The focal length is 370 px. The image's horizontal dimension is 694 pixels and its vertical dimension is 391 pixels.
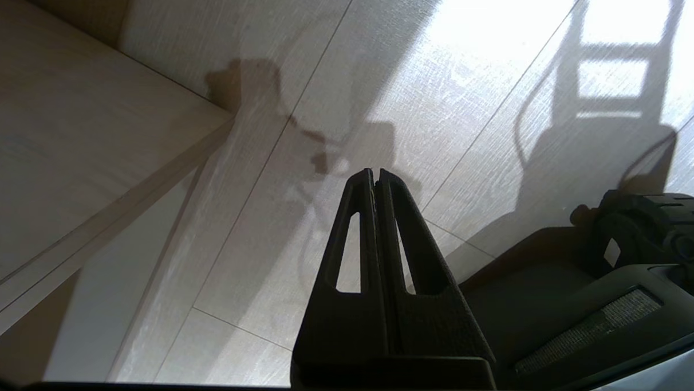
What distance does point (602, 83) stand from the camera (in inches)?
16.08

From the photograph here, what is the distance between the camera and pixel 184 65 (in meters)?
0.397

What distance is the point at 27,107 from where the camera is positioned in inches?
8.94

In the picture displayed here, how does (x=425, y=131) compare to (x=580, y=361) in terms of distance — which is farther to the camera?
(x=425, y=131)

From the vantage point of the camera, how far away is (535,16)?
1.246 ft

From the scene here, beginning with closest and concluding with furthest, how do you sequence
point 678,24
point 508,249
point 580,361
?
point 580,361 → point 678,24 → point 508,249

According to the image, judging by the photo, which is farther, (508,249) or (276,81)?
(508,249)

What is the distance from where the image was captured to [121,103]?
0.294m

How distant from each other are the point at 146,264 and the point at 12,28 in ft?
0.834

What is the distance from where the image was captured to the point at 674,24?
0.384 metres

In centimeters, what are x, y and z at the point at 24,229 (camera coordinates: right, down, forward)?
(-14.0, 1.5, 15.7)

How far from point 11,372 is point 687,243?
939mm

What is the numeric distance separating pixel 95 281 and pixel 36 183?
16.39 inches

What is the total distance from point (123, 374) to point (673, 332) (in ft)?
2.357

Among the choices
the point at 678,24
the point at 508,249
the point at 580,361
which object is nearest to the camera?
the point at 580,361

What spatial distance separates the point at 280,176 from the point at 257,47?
14.7cm

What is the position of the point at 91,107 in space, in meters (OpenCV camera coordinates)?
(-0.186, -0.064, 0.266)

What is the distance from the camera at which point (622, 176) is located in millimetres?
455

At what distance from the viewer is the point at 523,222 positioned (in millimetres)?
481

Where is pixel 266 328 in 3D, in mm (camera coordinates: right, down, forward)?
(-122, 201, 559)

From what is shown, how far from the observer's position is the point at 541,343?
312 mm

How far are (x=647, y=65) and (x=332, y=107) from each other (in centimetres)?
34.3
